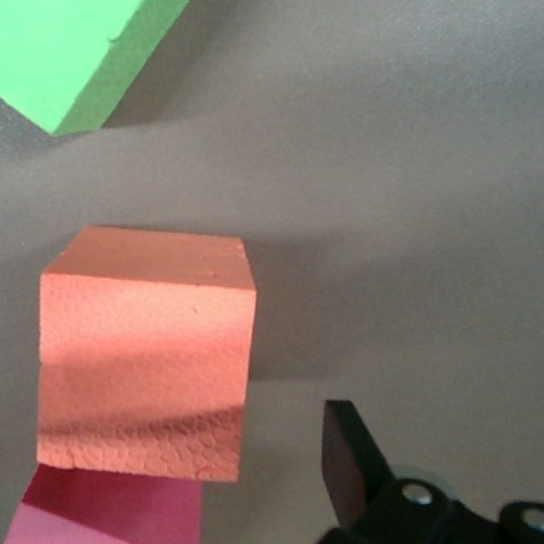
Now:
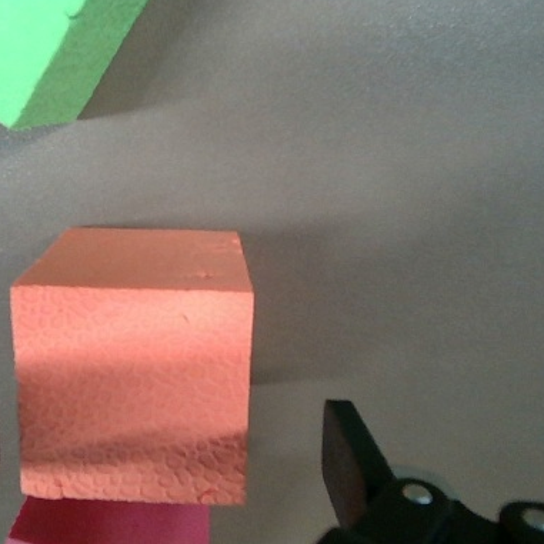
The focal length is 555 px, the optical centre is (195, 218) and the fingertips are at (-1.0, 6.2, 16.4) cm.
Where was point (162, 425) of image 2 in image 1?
[168, 405]
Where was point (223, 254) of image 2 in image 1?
[229, 257]
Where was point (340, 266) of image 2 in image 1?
[333, 275]
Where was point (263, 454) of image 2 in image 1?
[253, 447]
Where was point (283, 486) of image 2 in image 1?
[270, 477]
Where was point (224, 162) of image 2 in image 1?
[233, 174]
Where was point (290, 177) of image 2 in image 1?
[292, 191]
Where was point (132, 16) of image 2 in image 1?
[157, 38]
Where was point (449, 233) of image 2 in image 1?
[433, 250]
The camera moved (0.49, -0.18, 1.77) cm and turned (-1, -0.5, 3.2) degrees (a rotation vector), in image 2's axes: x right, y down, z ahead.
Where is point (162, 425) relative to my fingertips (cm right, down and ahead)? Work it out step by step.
Same point in image 1: (168, 405)
Lens distortion: small
Without the rotation = (168, 405) rotated by (1, 0.5, -3.2) degrees = (183, 395)
Parallax in y = 395 - 425 = -30 px
Pixels from centre = 395 - 218 = 177 px
Depth = (focal length * move down - pixels from centre * move ahead) / parallax = (555 * (-0.18) - 177 * 1.77) / (-30) = (-99.9 - 313.29) / (-30) = -413.19 / (-30) = 13.8 cm
Right of the camera = (x - centre x) * depth / focal length = (162 - 195) * 13.8 / 555 = -0.8 cm
Down from the camera = (y - centre y) * depth / focal length = (425 - 218) * 13.8 / 555 = 5.1 cm
Offset = (right, down, depth) - fingertips = (-0.8, 5.1, 13.8) - (-1.0, 6.2, 16.4) = (0.2, -1.1, -2.6) cm
Between the fingers? maybe
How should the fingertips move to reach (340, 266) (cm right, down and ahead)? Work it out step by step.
Same point in image 1: (333, 275)
Lens distortion: small
Without the rotation = (333, 275) rotated by (1, 0.5, -3.2) degrees = (341, 257)
Parallax in y = 257 - 266 = -9 px, too small to triangulate
Depth by eye: about 19.3 cm
Right of the camera = (x - centre x) * depth / focal length = (340 - 195) * 19.3 / 555 = 5.0 cm
Down from the camera = (y - centre y) * depth / focal length = (266 - 218) * 19.3 / 555 = 1.7 cm
Offset = (right, down, depth) - fingertips = (5.0, 1.7, 19.3) - (-1.0, 6.2, 16.4) = (6.0, -4.5, 2.9) cm
Between the fingers? no
